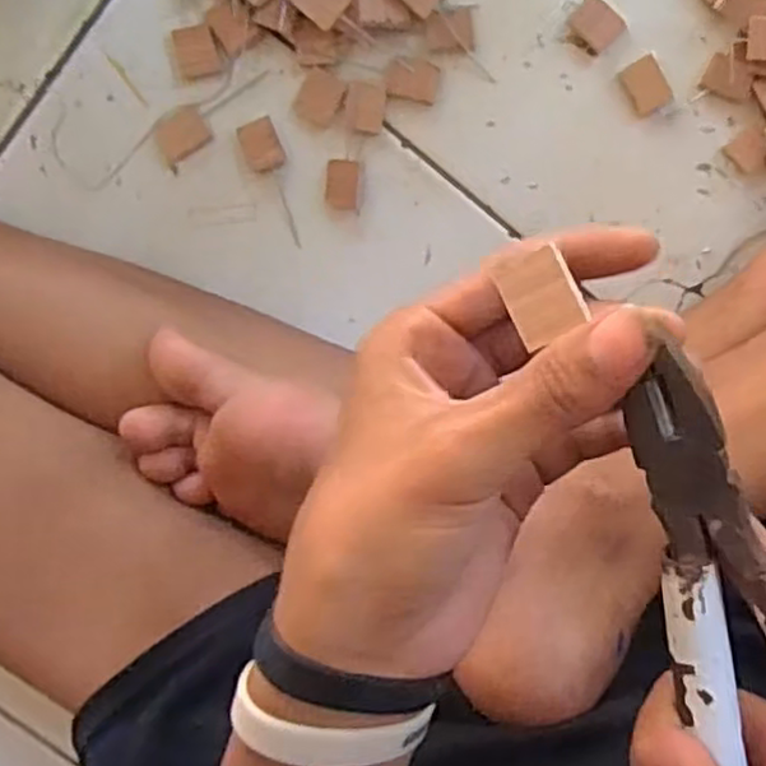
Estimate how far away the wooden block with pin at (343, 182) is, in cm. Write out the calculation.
Endpoints: (342, 158), (342, 212)
Actual size ≈ 2.8 cm
Size in pixels = 212 - 158 = 54 px
Focal length ≈ 850 px
Distance = focal length · actual size / size in pixels = 850 · 2.8 / 54 = 44.1 cm
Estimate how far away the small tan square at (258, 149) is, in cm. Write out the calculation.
Endpoints: (248, 122), (270, 173)
Actual size ≈ 2.9 cm
Size in pixels = √((270 - 248)² + (173 - 122)²) = 56 px
Distance = focal length · actual size / size in pixels = 850 · 2.9 / 56 = 44.0 cm
